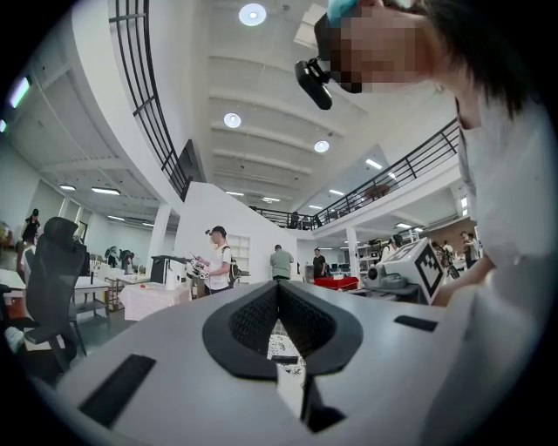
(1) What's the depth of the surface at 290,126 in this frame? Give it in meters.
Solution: Around 4.536 m
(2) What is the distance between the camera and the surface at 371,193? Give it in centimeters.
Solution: Around 420.0 cm
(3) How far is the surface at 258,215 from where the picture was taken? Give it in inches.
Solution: Around 176.0 in
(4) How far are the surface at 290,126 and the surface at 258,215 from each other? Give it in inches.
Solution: Around 147.0 in
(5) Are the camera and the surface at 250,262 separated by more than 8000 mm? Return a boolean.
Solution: False
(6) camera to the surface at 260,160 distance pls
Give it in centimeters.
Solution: Around 600.1 cm
